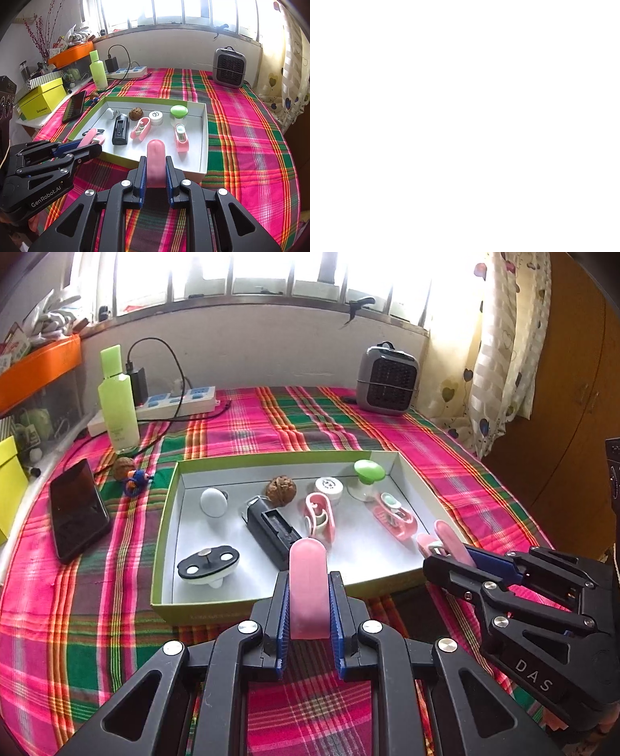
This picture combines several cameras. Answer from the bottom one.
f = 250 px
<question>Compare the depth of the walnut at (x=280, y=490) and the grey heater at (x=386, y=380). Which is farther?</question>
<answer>grey heater</answer>
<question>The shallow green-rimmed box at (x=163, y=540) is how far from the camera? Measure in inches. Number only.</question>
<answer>6.0</answer>
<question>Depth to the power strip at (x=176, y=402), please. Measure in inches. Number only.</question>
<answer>13.6</answer>
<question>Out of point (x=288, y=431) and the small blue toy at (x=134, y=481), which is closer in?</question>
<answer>small blue toy at (x=134, y=481)</answer>
